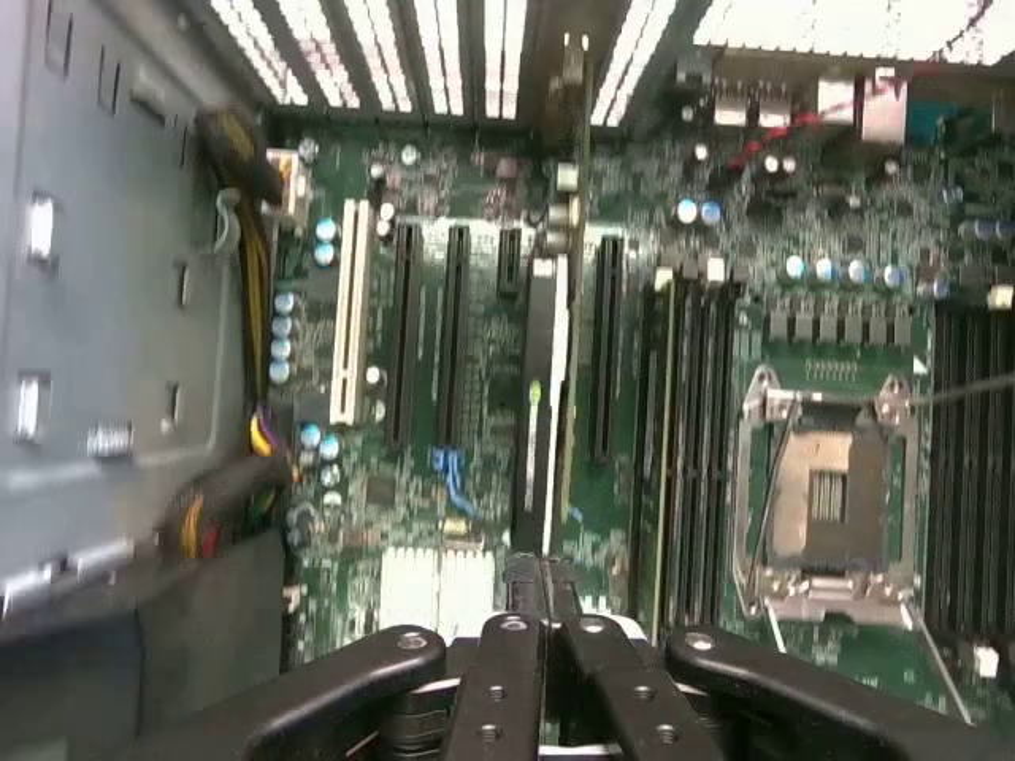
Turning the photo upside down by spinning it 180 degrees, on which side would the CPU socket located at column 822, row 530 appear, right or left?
left
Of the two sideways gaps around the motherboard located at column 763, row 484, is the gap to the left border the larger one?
yes
